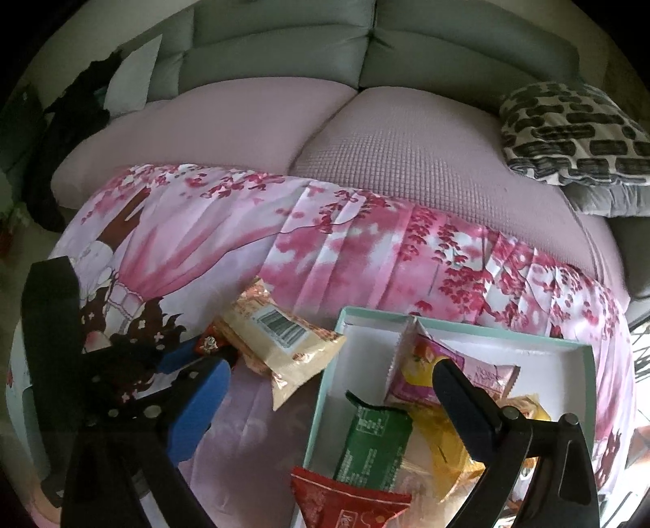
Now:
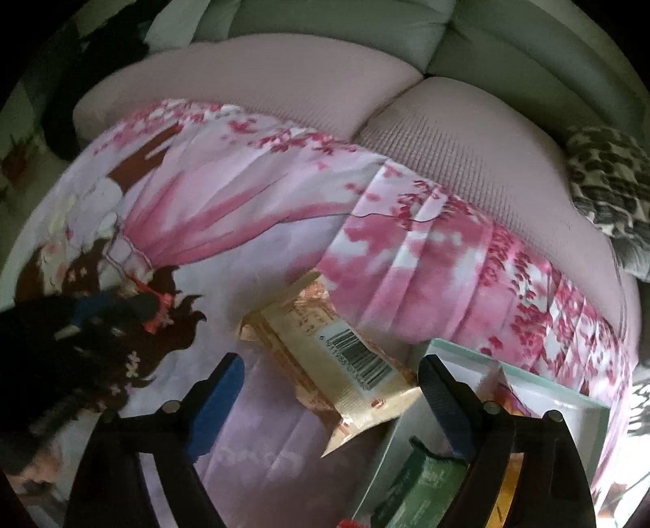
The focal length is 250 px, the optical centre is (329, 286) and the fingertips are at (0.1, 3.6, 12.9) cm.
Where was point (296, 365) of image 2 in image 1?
[241, 342]
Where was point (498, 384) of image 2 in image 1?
[416, 335]
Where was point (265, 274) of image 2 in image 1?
[223, 289]
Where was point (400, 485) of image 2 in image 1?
[346, 438]
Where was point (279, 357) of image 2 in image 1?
[232, 340]
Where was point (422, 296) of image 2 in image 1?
[343, 281]
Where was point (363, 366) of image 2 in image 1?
[283, 331]
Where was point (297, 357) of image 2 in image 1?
[240, 336]
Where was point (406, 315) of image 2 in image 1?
[331, 298]
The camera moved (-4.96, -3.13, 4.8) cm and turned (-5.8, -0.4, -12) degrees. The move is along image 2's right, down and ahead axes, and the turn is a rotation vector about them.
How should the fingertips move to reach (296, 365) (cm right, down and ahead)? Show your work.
Same point in image 1: (241, 342)
Lens distortion: small
Corrected for the turn = (241, 342) rotated by (5.8, 0.4, 12) degrees = (237, 297)
Parallax in y = 297 - 365 = -68 px
Pixels from centre = 297 - 286 = 11 px
Depth = (focal length * move down - pixels from centre * move ahead) / parallax = (250 * (-3.13) - 11 * 4.8) / (-68) = (-782.5 - 52.8) / (-68) = -835.3 / (-68) = 12.3 cm
Right of the camera = (x - centre x) * depth / focal length = (296 - 329) * 12.3 / 250 = -1.6 cm
Down from the camera = (y - centre y) * depth / focal length = (365 - 286) * 12.3 / 250 = 3.9 cm
Offset = (right, down, depth) - fingertips = (-1.6, 3.9, 12.3) - (0.1, 3.6, 12.9) = (-1.7, 0.3, -0.6) cm
Between the fingers? yes
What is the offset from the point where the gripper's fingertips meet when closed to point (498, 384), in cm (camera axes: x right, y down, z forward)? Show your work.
Same point in image 1: (416, 335)
Lens distortion: too large to triangulate
Depth by eye: about 12.1 cm
Right of the camera: about 10.5 cm
Down from the camera: about 6.1 cm
Offset = (right, down, depth) - fingertips = (10.5, 6.1, 12.1) - (0.1, 3.6, 12.9) = (10.4, 2.5, -0.8) cm
Between the fingers? no
